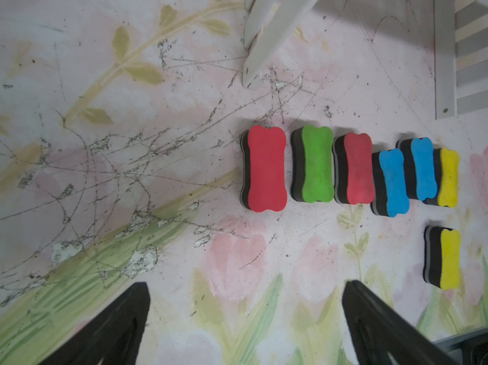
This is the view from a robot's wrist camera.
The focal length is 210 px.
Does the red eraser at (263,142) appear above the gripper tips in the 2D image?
Yes.
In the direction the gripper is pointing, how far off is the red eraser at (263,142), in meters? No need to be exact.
Looking down the gripper's axis, the fingertips are behind the red eraser at (263,142) by 0.11 meters.
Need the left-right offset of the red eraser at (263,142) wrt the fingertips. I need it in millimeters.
The lateral shift required before the jaws line up with the red eraser at (263,142) is 15 millimeters to the right.
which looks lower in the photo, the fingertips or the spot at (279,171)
The fingertips are lower in the photo.
